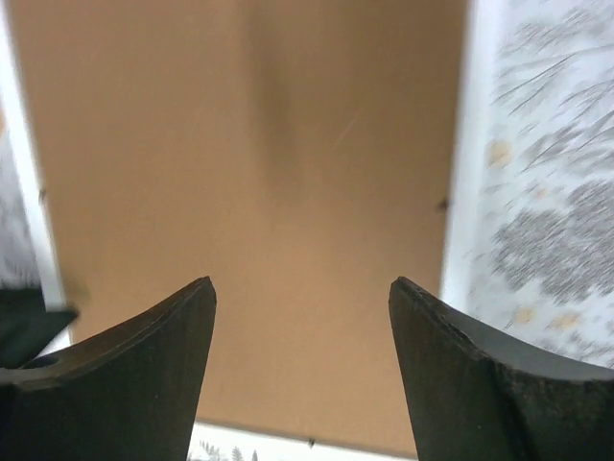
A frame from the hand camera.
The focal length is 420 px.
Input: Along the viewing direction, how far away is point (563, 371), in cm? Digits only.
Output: 6.6
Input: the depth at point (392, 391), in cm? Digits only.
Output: 31.2
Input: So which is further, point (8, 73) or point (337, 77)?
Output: point (8, 73)
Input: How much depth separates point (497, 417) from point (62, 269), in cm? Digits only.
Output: 27.8
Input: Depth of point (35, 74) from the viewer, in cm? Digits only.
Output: 29.9
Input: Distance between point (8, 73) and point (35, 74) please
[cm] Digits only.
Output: 2.4
